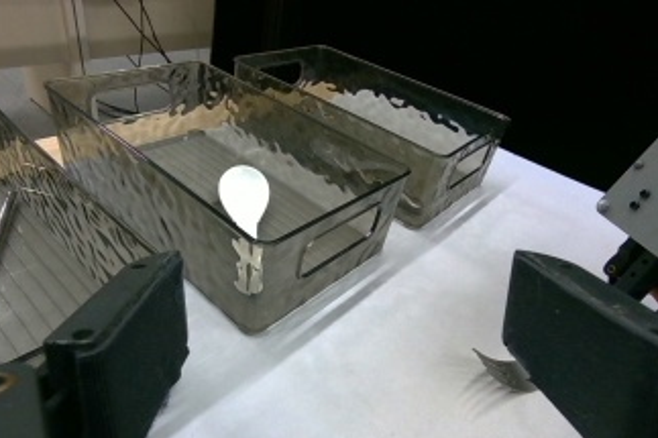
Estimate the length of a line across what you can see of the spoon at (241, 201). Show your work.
True size ≈ 3.7 cm
Endpoints: (223, 201), (267, 201)
Size in pixels = 267 − 223 = 44 px
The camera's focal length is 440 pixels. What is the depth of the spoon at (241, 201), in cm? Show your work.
Distance = focal length × true size ÷ size in pixels = 440 × 3.7 ÷ 44 = 37.0 cm
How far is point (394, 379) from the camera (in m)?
0.27
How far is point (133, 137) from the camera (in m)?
0.43
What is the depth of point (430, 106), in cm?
50.2
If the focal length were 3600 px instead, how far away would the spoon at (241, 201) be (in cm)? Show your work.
Distance = focal length × true size ÷ size in pixels = 3600 × 3.7 ÷ 44 = 302.7 cm
